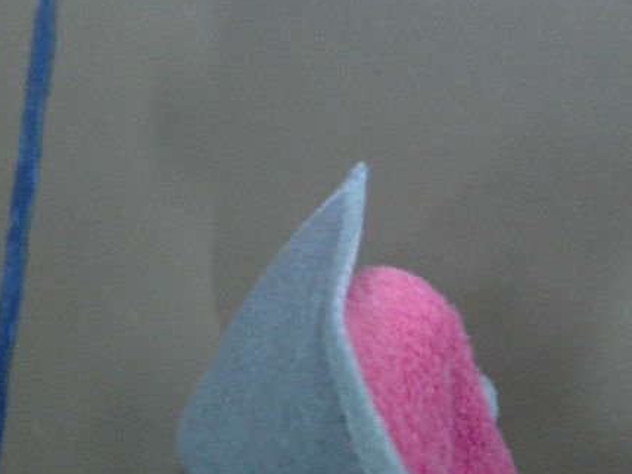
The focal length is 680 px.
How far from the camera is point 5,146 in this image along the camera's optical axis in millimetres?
253

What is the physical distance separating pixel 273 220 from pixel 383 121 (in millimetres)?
51

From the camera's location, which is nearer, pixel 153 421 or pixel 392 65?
pixel 392 65

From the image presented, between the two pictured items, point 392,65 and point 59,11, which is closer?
point 392,65

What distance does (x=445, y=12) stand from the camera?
0.682 ft

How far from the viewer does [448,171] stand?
0.714 ft

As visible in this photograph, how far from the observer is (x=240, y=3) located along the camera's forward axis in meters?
0.22

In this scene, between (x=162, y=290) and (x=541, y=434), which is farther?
(x=162, y=290)

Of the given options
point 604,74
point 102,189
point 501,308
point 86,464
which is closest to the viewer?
point 604,74

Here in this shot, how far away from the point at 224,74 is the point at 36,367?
0.448 feet

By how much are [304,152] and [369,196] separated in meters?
0.03

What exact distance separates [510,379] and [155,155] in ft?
0.47

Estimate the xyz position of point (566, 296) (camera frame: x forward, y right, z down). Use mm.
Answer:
(217, 80, 19)

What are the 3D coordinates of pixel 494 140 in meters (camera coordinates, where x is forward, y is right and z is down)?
(0.212, 0.056, -0.031)

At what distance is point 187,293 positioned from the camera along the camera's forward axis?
0.25 m

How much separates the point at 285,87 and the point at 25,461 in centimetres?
18.2

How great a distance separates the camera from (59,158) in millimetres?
249

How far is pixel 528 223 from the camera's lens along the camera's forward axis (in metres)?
0.21

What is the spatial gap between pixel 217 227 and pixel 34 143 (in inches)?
2.96

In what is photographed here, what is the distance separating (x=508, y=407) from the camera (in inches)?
8.99

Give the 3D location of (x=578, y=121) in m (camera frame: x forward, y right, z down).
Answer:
(0.205, 0.081, -0.036)

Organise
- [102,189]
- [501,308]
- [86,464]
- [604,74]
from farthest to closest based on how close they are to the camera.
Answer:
[86,464] → [102,189] → [501,308] → [604,74]

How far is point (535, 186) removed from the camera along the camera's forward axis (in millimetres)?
212
